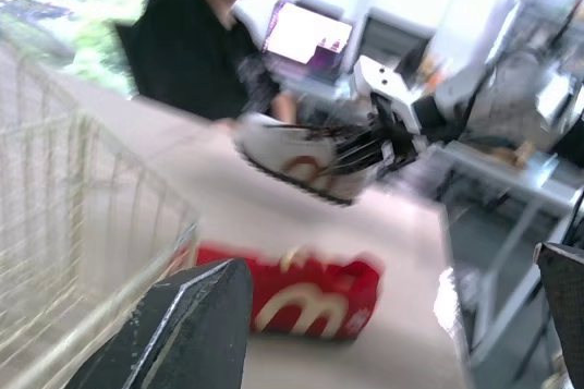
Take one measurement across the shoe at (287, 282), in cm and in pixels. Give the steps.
Physical span: about 5.9 cm
Edge pixels: (282, 332), (291, 252)
Apparent span = sqrt((291 - 282)^2 + (332 - 252)^2) = 81 px
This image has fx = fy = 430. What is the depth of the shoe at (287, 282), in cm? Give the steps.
Distance from the camera = focal length * physical span / apparent span = 430 * 5.9 / 81 = 31.3 cm
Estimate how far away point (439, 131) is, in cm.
42.3
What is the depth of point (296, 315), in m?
0.31
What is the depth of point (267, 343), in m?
0.31
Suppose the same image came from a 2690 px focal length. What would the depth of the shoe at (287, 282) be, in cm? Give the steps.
Distance from the camera = focal length * physical span / apparent span = 2690 * 5.9 / 81 = 195.9 cm
